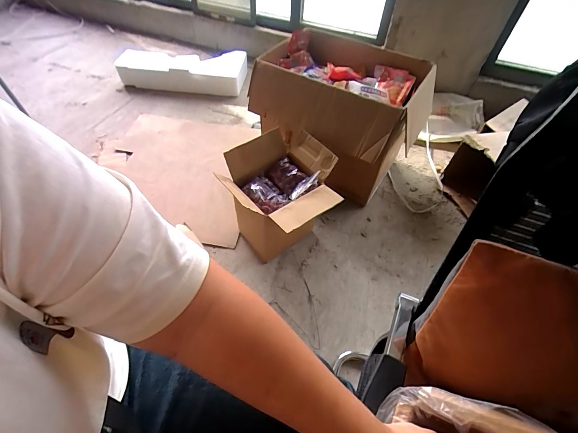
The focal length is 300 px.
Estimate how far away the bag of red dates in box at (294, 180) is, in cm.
109.9
